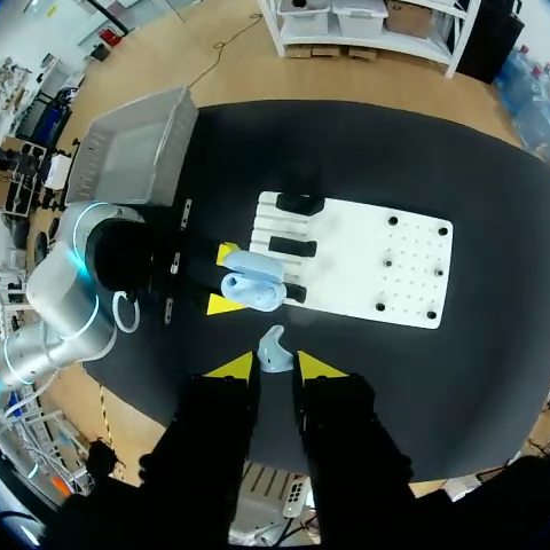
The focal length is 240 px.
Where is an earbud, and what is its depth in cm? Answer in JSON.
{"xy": [274, 350], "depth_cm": 10.2}
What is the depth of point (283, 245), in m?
0.321
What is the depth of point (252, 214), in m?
0.363
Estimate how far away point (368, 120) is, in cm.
33.0
